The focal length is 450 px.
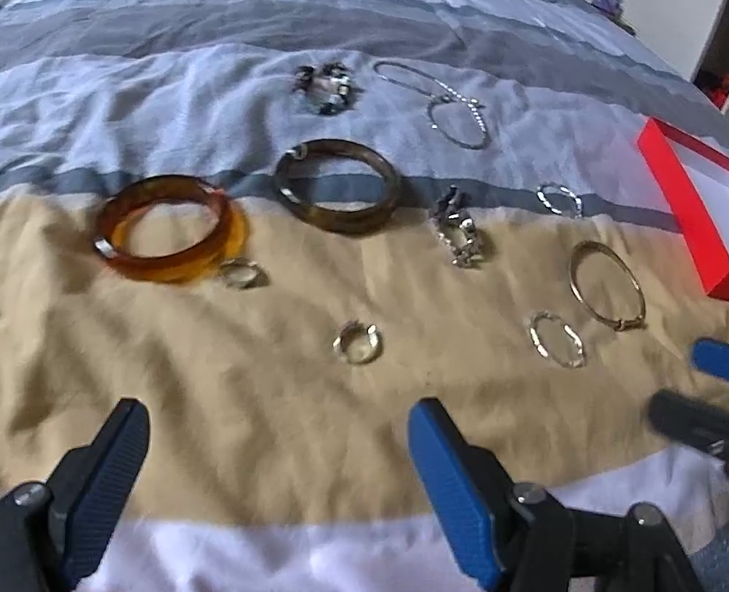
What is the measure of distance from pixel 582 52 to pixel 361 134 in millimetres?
534

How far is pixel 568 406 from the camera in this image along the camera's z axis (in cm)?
19.9

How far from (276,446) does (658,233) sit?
350mm

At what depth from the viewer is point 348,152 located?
0.279 metres

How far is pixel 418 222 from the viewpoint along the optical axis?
0.256 meters

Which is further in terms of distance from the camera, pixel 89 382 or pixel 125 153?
pixel 125 153

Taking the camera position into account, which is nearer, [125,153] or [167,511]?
[167,511]

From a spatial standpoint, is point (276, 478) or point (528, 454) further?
point (528, 454)

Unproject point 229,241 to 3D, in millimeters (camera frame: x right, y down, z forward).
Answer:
(-69, -28, 221)

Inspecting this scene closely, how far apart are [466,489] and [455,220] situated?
20.4 centimetres

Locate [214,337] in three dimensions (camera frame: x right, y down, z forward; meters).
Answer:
(-0.063, 0.018, 0.183)

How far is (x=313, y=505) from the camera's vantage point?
0.509 feet

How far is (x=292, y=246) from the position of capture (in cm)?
22.6

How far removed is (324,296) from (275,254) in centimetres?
3.5

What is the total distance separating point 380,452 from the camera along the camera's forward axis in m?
0.169

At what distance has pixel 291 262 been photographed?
0.220m

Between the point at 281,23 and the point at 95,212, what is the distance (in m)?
0.316

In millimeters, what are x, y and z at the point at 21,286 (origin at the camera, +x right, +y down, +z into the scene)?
(-169, -4, 175)

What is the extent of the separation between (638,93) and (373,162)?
20.99 inches

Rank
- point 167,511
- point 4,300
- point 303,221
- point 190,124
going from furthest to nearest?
point 190,124 → point 303,221 → point 4,300 → point 167,511

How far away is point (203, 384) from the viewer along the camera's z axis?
16.9 cm

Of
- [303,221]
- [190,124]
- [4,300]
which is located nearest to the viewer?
[4,300]

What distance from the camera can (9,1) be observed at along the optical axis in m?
0.407
